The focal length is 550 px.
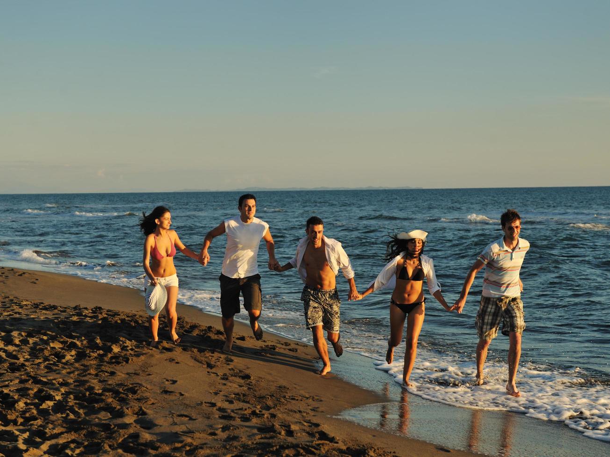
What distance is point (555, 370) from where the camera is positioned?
23.8 ft

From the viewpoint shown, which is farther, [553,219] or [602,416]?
[553,219]

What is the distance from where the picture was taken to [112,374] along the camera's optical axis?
5415mm

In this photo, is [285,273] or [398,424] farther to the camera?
[285,273]

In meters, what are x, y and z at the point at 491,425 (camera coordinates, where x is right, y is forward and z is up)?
(1.74, 5.20, -1.85)

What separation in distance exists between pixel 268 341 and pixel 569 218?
124 feet

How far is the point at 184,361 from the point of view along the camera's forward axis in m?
6.14

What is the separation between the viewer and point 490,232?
29.2 m

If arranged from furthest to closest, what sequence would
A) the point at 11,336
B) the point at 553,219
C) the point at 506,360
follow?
the point at 553,219
the point at 506,360
the point at 11,336

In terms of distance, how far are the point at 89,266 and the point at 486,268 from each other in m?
13.7

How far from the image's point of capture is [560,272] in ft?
51.1

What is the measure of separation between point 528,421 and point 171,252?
4295 mm

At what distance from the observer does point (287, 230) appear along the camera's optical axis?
33018mm

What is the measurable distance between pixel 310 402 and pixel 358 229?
27.5 meters

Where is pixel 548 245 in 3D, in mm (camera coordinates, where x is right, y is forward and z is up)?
(9779, 22371, -706)

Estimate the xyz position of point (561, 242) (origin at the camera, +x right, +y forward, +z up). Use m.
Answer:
(10.96, 23.80, -0.59)

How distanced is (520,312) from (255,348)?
3319mm

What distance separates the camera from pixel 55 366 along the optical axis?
5.54 metres

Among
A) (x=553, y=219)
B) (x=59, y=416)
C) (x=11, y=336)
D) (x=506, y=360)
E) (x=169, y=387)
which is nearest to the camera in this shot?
(x=59, y=416)

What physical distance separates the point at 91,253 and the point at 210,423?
59.4 feet

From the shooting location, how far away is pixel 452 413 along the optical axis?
18.0 ft

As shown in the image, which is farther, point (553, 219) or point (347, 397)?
point (553, 219)

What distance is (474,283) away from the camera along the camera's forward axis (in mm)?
13995
